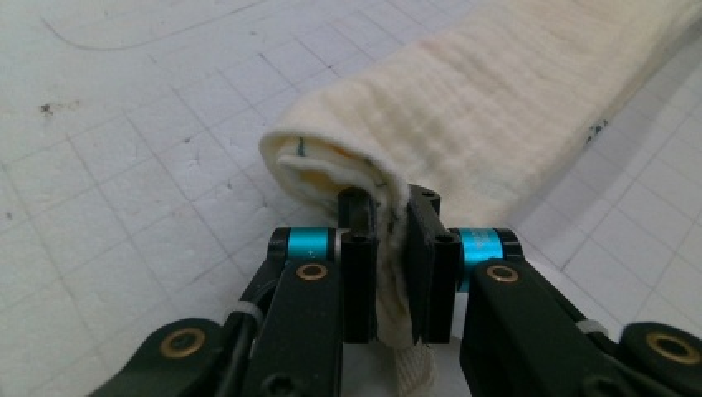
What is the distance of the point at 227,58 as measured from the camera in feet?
0.505

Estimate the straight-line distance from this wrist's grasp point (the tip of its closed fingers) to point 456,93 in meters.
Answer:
0.048

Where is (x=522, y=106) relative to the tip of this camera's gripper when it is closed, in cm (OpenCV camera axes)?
(4.7, -3.8, 0.4)

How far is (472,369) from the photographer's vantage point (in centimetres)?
7.3

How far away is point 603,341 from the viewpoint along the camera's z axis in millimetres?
59

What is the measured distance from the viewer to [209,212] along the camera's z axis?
0.116 m

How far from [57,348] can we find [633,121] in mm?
227

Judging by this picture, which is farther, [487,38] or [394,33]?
[394,33]

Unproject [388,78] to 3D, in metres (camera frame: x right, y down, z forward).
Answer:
(0.011, -0.037, 0.111)

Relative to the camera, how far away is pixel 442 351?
0.087 m

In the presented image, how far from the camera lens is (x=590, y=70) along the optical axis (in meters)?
0.131

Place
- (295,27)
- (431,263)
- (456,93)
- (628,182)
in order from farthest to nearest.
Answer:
(295,27) → (628,182) → (456,93) → (431,263)

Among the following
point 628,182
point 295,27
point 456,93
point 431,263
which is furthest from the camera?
point 295,27

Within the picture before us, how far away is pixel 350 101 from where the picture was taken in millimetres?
102

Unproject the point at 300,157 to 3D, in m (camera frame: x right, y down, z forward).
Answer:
(-0.013, -0.011, 0.093)

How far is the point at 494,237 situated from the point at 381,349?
0.037 meters

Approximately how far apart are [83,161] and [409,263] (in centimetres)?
11.3

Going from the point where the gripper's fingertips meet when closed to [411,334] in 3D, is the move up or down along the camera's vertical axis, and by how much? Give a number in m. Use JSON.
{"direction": "down", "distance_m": 0.025}

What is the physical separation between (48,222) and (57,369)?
4.4cm

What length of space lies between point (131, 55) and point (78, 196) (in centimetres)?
6.9

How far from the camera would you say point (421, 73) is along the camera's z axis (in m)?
0.118

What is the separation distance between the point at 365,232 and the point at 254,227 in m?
0.050

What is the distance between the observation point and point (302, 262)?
73 millimetres

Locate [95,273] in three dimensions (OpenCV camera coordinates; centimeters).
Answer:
(-7.4, 2.2, 10.2)

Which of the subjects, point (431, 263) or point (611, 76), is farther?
point (611, 76)

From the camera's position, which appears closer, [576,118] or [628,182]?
[576,118]

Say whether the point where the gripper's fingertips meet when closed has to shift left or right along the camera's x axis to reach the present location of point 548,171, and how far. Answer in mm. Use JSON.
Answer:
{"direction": "right", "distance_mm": 51}
